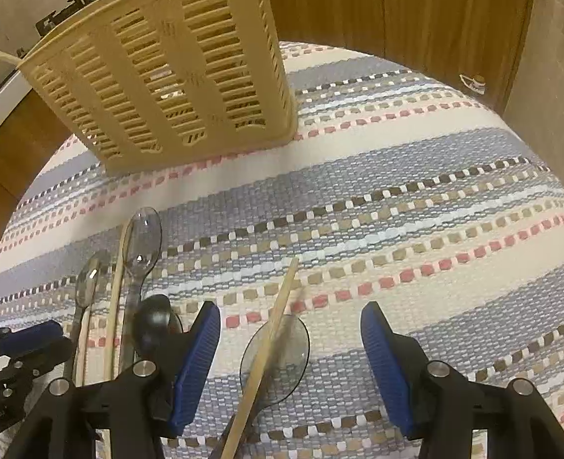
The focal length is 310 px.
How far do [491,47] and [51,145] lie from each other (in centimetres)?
131.5

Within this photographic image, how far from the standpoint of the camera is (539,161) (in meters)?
0.18

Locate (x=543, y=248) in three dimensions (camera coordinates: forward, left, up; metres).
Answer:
(0.147, -0.174, -0.011)

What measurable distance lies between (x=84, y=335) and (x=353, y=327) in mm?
192

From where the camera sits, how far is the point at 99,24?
0.12 metres

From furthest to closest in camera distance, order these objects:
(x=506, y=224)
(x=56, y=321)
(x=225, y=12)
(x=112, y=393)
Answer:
(x=56, y=321) > (x=506, y=224) > (x=225, y=12) > (x=112, y=393)

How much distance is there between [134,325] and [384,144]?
21.1 cm

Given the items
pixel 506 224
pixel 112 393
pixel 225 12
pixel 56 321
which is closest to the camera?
pixel 112 393

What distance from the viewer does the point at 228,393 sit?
152 mm

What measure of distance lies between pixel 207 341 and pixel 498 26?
45.72 inches

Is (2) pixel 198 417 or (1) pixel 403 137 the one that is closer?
(2) pixel 198 417

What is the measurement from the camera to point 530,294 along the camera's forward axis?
5.43 inches

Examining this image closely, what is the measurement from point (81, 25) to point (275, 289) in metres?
0.20

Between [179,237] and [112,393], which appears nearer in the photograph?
[112,393]

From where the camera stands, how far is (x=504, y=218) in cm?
16.4

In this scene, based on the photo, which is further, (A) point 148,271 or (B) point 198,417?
(A) point 148,271

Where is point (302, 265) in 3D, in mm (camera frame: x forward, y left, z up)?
(179, -12, -21)

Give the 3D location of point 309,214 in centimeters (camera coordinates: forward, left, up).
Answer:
(19.5, -1.8, 1.0)

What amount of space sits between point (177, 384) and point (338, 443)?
107 millimetres

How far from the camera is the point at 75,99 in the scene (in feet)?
0.57

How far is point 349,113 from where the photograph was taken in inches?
9.07

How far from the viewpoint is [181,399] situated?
6.7 cm

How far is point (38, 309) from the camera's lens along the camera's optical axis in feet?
0.68
